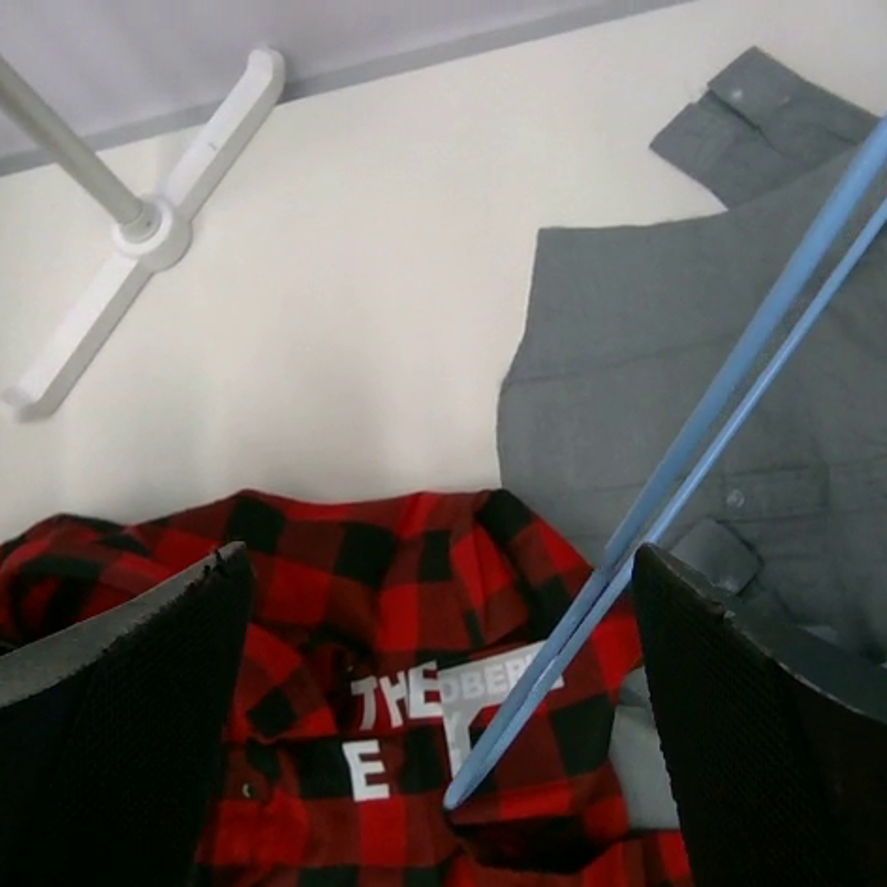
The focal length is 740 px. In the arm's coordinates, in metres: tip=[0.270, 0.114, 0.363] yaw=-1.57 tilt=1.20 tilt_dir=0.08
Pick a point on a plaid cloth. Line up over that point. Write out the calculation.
Plaid cloth: pixel (391, 592)
Spot straight below the gripper: (551, 656)
Offset right in the picture ≈ -0.095 m
Offset up in the picture ≈ 0.037 m
Picture right, in the arm's axes = (cos(yaw), sin(yaw)) = (cos(-1.57), sin(-1.57)) = (0.001, -1.000)
Picture up, in the arm's axes = (-sin(yaw), cos(yaw)) = (1.000, 0.001)
Move = offset right × picture right + offset up × picture up = -0.095 × (0.001, -1.000) + 0.037 × (1.000, 0.001) = (0.037, 0.095) m
New position = tip + move = (0.270, 0.114) + (0.037, 0.095) = (0.307, 0.209) m
Distance to move = √(0.037² + 0.095²) = 0.102 m
Lined up to begin with (within 0.02 m)? 0.102 ≥ 0.02, so no
